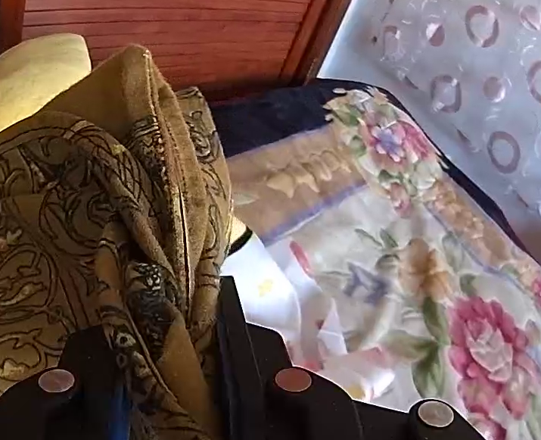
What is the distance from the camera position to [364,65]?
1906mm

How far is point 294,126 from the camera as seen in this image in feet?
2.87

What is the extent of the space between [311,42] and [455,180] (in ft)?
1.56

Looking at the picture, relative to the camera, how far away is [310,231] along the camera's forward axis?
72.1 cm

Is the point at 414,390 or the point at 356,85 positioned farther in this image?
the point at 356,85

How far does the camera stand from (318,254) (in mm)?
698

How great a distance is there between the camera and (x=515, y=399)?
670 millimetres

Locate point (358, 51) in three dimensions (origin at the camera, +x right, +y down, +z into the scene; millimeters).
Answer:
(393, -700, 1909)

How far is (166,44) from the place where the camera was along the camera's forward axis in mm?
810

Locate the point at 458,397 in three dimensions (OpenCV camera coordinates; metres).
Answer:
(0.285, 0.259, 0.626)

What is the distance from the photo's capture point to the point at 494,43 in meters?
1.48

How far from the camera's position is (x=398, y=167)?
982mm

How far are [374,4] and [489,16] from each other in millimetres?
520

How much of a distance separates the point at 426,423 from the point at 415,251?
778 mm

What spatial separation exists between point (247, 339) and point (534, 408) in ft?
2.65

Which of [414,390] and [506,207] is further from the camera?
[506,207]

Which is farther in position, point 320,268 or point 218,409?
point 320,268

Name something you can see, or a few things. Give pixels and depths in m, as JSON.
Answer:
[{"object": "floral quilt", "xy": [442, 266], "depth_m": 0.816}]
